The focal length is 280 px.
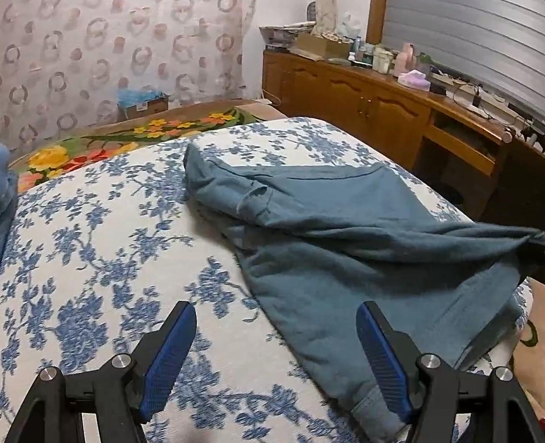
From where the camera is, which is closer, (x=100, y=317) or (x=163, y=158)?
(x=100, y=317)

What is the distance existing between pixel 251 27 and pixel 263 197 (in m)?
2.133

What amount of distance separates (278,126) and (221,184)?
0.787 ft

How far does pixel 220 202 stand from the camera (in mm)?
234

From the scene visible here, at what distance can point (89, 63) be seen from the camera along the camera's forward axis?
1303mm

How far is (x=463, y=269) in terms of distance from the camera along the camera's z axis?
0.184 meters

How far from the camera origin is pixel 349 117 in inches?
59.15

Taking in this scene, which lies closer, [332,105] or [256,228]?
[256,228]

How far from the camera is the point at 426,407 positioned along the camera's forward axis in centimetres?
4.9

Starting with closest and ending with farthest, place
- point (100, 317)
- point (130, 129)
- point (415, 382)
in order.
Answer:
point (415, 382) < point (100, 317) < point (130, 129)

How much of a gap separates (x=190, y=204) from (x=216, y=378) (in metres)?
0.175

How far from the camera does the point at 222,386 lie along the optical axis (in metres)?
0.143

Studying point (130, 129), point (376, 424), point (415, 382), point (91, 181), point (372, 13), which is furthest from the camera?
point (372, 13)

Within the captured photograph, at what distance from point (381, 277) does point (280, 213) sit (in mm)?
92

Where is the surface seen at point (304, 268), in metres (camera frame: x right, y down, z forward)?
(0.024, 0.034, 0.201)

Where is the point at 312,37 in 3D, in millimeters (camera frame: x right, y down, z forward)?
(265, -1261, 1571)

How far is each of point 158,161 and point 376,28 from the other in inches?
74.80

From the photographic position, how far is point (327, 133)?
17.19 inches

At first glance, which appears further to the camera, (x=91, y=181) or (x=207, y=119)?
(x=207, y=119)

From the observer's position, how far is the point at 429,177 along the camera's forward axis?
4.417ft

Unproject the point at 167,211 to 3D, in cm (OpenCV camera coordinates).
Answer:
(-10.5, -1.1, 26.3)

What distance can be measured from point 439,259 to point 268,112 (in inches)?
51.30

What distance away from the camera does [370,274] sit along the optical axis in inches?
7.67
